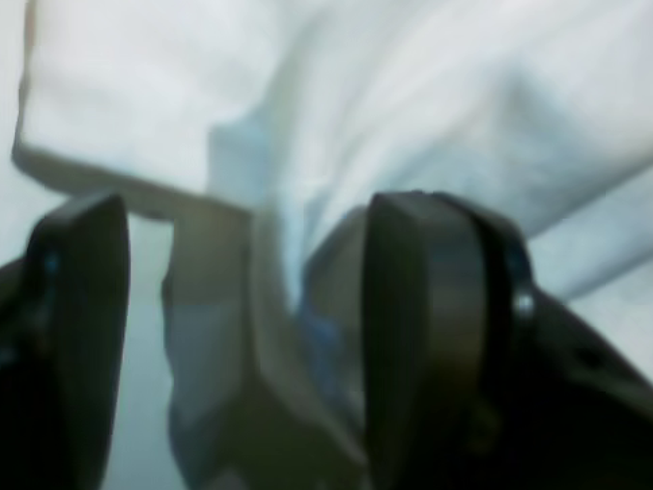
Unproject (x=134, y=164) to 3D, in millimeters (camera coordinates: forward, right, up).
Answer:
(130, -35, 14)

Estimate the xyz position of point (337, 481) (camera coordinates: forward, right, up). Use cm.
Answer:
(15.1, 0.2, -4.9)

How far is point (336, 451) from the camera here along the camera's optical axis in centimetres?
15.1

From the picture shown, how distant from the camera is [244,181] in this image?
0.136m

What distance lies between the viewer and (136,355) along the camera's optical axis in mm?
133

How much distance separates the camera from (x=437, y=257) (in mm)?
85

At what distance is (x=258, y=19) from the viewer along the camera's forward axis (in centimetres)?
14.6

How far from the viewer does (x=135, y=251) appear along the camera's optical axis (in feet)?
0.442

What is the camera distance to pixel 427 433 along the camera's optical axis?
87 millimetres

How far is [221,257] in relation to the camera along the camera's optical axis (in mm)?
143

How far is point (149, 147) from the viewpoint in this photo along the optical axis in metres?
0.131

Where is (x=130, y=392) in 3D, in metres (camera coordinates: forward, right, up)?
(0.132, -0.036, -0.027)

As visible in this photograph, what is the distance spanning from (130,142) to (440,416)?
0.249ft
